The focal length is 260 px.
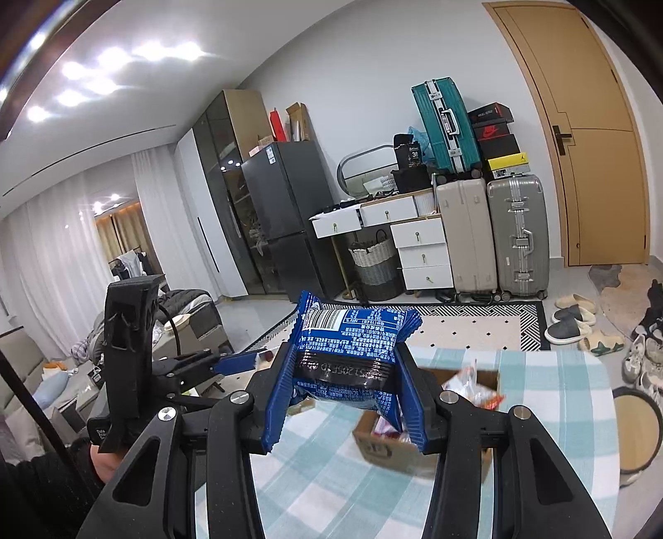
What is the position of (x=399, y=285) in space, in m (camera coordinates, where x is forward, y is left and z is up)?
(2.238, -0.495, 0.002)

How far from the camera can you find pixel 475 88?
4.753ft

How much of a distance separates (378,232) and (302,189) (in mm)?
829

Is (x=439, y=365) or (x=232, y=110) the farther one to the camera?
(x=232, y=110)

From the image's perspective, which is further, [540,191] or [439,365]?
[540,191]

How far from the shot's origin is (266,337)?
2.256m

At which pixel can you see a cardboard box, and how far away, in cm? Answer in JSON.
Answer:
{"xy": [398, 452], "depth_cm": 32.2}

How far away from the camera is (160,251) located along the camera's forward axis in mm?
3114

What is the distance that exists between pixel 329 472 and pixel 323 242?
83.72 inches

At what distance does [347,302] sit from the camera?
235.6 centimetres

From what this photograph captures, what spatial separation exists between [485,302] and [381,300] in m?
0.919

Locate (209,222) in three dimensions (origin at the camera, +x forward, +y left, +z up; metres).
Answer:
(3.222, 1.950, 0.912)

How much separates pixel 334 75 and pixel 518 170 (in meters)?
1.953

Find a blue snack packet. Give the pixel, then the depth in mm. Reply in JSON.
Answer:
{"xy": [352, 344], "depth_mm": 103}

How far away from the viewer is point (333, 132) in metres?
2.228

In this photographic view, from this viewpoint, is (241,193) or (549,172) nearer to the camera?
(549,172)

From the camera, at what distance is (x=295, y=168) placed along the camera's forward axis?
2188 millimetres

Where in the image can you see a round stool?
[638,431]

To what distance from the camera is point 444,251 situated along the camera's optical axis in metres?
1.792

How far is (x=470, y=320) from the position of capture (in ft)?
5.099
